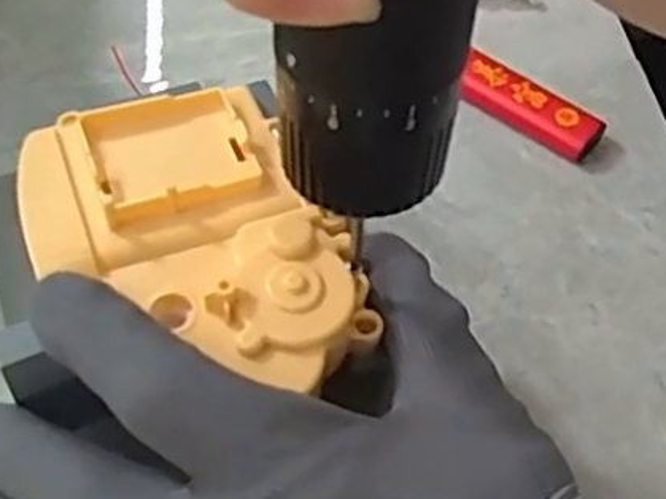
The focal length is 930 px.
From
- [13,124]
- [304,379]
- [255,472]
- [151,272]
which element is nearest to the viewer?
[255,472]

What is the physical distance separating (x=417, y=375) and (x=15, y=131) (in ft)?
0.592

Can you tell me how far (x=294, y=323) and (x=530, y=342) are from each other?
102mm

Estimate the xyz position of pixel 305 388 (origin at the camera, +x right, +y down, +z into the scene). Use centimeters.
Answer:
(-0.6, 3.0, 19.9)

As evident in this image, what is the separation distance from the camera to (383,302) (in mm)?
222

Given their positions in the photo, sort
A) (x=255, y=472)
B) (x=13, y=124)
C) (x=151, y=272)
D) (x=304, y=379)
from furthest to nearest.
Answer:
(x=13, y=124) → (x=151, y=272) → (x=304, y=379) → (x=255, y=472)

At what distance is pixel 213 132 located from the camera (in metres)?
0.244

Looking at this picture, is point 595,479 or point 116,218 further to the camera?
point 595,479

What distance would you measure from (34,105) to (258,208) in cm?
13.5

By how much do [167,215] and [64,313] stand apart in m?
0.041

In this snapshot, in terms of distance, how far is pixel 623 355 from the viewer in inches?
10.94

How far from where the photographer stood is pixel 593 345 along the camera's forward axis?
27.9 centimetres

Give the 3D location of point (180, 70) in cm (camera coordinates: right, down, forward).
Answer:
(-5.6, -6.6, 33.9)

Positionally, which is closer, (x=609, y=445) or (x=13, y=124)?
(x=609, y=445)

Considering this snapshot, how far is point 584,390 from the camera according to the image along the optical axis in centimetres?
27.0

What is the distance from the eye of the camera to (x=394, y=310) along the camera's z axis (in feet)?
0.723

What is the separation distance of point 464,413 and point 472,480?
0.017 meters

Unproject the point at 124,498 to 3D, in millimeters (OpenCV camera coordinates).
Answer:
(-43, 52, 190)

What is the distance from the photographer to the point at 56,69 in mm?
337

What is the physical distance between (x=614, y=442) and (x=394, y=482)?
0.101 metres

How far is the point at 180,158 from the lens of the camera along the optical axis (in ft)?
0.780

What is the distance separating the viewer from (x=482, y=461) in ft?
0.631

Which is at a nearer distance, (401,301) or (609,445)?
(401,301)
